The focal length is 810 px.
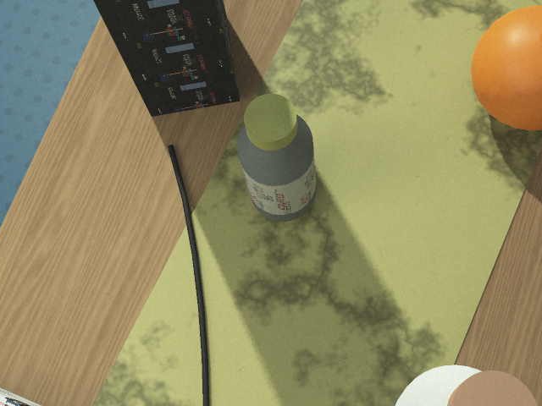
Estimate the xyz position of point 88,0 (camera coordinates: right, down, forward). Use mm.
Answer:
(-344, -382, 1517)

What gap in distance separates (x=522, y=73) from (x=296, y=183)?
6.19 inches

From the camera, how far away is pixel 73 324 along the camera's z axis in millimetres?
553

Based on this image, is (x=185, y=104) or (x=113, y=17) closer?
(x=113, y=17)

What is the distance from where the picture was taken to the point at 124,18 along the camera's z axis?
476mm

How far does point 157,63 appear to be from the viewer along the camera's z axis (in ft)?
1.738

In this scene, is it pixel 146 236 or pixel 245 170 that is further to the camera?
pixel 146 236

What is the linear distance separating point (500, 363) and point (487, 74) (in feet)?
0.610

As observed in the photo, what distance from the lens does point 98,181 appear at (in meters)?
0.587

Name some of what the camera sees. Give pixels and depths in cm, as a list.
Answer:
- bottle [277, 158]: 47.4 cm

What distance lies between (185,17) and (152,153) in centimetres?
13.4

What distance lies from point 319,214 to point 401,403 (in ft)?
0.672

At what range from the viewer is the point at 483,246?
549 mm

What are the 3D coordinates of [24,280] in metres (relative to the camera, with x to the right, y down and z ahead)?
(-0.173, 0.055, 0.566)

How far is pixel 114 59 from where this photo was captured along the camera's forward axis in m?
0.620

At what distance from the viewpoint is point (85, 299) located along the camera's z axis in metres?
0.558

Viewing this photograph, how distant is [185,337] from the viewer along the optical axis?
0.543m

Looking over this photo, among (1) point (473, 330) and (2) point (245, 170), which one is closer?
(2) point (245, 170)
